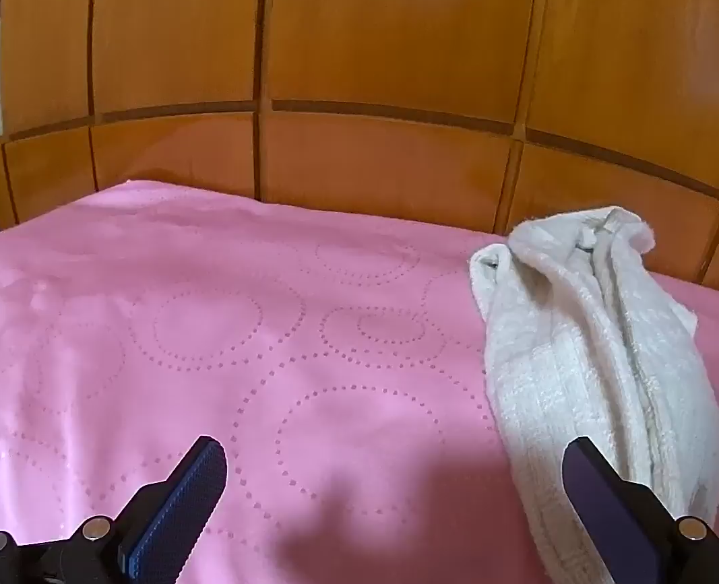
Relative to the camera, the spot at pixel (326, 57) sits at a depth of fifty-one centimetres.
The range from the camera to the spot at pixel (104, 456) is twenty centimetres.
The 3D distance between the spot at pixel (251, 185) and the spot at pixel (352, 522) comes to fifty-six centimetres.
